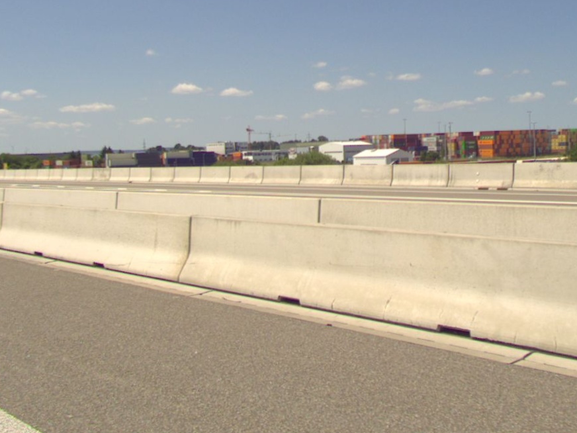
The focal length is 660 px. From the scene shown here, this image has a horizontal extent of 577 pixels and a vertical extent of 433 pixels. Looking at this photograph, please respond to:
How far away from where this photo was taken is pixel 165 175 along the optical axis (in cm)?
5102

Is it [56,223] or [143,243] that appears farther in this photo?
[56,223]

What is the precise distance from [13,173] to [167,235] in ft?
245

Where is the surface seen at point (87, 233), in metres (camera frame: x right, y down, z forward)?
(-3.03, 0.23, 10.31)

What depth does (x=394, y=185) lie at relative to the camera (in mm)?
34231

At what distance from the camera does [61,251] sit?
1069 centimetres

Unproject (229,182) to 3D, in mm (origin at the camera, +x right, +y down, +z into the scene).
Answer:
(-3898, -2302, 44749)

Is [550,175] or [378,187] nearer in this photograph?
[550,175]

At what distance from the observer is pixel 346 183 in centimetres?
3683

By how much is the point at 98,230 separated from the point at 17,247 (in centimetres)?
256

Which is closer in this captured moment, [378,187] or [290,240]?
[290,240]

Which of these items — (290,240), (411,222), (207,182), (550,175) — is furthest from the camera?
(207,182)

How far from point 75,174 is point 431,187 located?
41.6m

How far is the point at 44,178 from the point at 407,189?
1886 inches

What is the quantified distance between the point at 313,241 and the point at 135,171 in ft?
163

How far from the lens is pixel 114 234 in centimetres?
975

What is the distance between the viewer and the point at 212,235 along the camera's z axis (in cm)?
811

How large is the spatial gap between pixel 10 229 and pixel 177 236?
17.2 feet

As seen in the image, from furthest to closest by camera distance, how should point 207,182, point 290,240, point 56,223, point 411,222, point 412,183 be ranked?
1. point 207,182
2. point 412,183
3. point 56,223
4. point 411,222
5. point 290,240

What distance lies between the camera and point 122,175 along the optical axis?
56.3m

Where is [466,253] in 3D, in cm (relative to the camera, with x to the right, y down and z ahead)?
(152, 31, 556)

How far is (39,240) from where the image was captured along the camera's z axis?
449 inches

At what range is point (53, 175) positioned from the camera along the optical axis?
68.1 m
